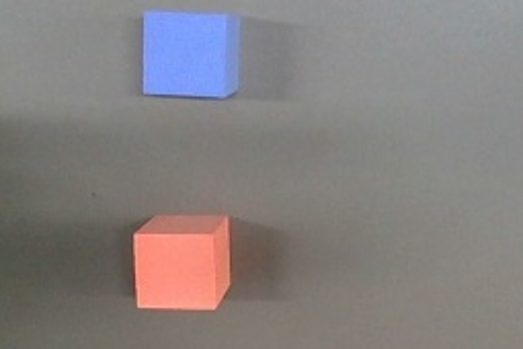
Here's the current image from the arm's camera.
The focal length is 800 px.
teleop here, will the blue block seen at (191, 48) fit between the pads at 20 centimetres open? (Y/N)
Y.
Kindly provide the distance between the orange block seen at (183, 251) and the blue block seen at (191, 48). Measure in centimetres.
15.5 centimetres.
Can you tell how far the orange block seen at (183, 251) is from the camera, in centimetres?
61.0 centimetres.
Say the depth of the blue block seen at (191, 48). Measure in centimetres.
58.0 centimetres.
